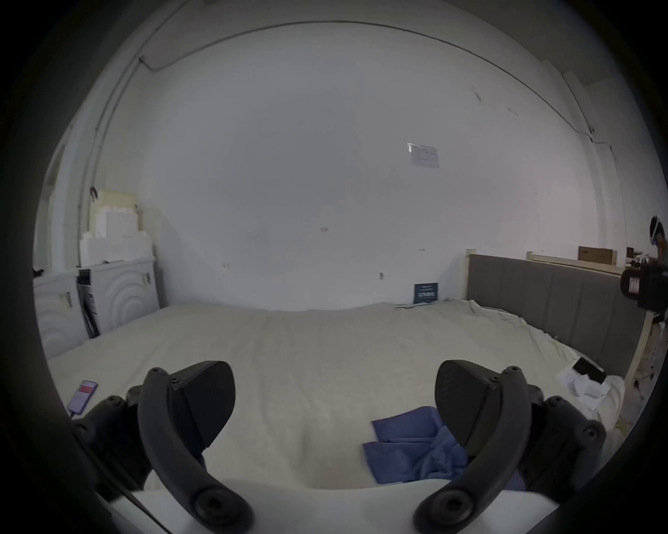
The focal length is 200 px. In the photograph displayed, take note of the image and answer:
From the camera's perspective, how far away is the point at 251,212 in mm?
1119

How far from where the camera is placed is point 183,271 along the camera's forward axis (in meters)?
1.151

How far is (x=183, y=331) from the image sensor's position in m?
0.695

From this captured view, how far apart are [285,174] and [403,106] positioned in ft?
3.211

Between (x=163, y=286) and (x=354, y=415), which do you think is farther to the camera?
(x=163, y=286)

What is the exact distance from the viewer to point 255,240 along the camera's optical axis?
114.2cm

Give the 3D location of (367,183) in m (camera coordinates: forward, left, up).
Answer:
(1.118, -0.200, 0.510)

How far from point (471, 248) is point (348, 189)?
3.141 feet

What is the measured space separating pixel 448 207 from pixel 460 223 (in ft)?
0.463

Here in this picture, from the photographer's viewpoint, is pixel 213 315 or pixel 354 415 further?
pixel 213 315

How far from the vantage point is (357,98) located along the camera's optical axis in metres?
1.025

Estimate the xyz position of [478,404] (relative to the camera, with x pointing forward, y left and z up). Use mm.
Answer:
(49, -54, -52)

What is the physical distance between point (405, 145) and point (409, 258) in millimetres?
757

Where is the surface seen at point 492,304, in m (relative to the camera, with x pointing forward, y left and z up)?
(0.830, -0.853, -0.196)

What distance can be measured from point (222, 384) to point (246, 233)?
47.28 inches

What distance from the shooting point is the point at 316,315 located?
1.015m

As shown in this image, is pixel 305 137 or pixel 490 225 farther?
pixel 490 225

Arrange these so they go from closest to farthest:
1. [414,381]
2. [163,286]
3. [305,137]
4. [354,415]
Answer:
[354,415], [414,381], [305,137], [163,286]

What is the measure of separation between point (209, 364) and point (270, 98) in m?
1.596

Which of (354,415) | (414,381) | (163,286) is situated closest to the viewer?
(354,415)

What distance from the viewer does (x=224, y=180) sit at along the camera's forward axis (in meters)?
1.084

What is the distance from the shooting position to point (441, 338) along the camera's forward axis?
0.666 m

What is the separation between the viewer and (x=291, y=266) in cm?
116.5
